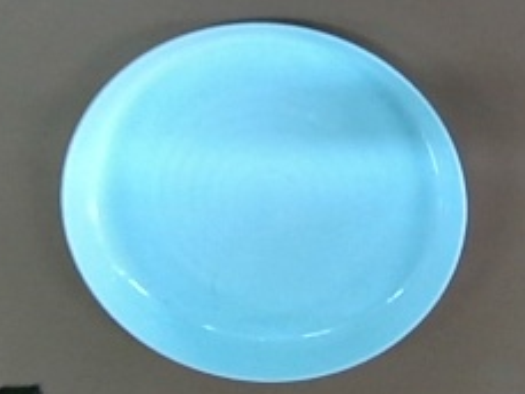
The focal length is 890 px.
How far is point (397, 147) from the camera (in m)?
0.419
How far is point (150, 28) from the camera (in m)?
0.398
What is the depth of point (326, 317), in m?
0.449
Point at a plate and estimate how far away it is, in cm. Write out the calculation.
Position in the image: (267, 198)
Opposite edges: (63, 202), (466, 202)
Span in the image = 466 - 63 = 403 px
True span ≈ 19.0 cm
Depth = focal length * true span / span in the image = 890 * 19.0 / 403 = 42.0 cm
